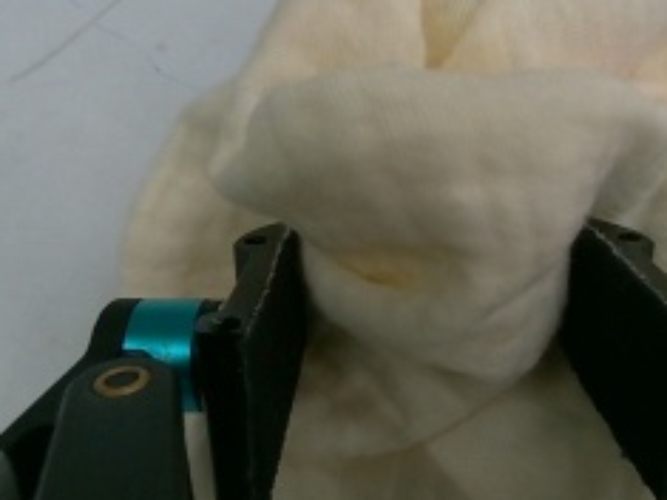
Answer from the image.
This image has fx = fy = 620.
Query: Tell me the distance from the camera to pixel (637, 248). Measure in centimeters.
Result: ~8.4 centimetres
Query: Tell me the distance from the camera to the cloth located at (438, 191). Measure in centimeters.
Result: ~8.1 centimetres
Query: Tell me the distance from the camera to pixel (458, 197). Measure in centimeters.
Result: ~8.1 centimetres
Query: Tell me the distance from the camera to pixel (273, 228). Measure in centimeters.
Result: ~9.6 centimetres
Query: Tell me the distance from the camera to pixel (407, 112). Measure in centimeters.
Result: ~8.1 centimetres
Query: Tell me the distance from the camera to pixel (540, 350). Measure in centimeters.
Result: ~9.1 centimetres
